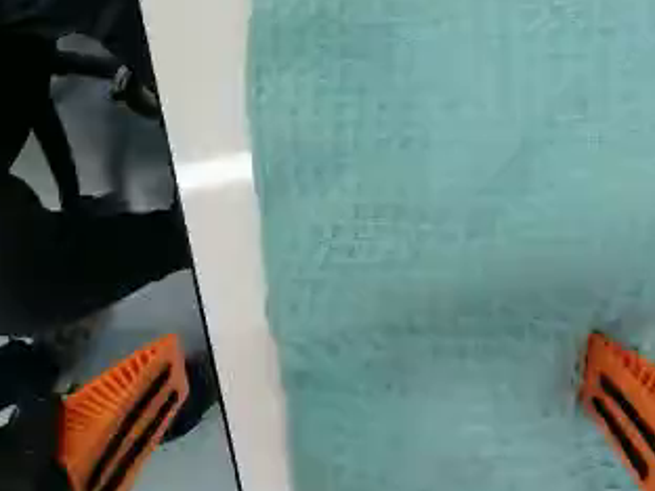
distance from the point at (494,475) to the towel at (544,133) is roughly 110 mm
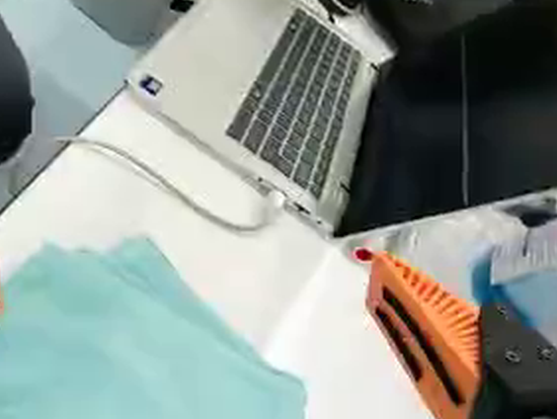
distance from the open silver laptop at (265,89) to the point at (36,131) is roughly 918 mm
